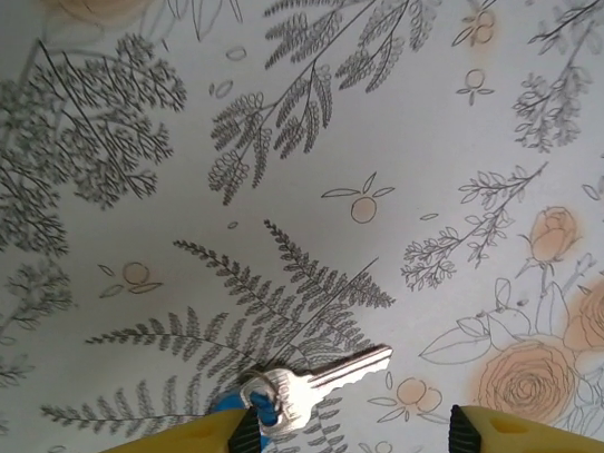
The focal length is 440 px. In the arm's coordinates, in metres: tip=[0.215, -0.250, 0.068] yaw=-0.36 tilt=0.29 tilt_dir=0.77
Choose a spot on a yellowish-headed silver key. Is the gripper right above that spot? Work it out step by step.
Yellowish-headed silver key: pixel (300, 392)
Where the gripper would land: (333, 340)
Offset right in the image ≈ -0.012 m
Offset up in the image ≈ -0.017 m
Image right, in the arm's axes = (cos(yaw), sin(yaw)) = (cos(-0.36), sin(-0.36)) = (0.936, -0.352)
Image up, in the arm's axes = (-sin(yaw), cos(yaw)) = (0.352, 0.936)
Move = offset right · image right + offset up · image up = -0.012 · (0.936, -0.352) + (-0.017) · (0.352, 0.936) = (-0.017, -0.012) m
New position = tip + move = (0.215, -0.250) + (-0.017, -0.012) = (0.198, -0.262) m
Length of the move = √((-0.017)² + (-0.012)²) = 0.021 m
Lined up (within 0.02 m)? 0.021 ≥ 0.02, so no
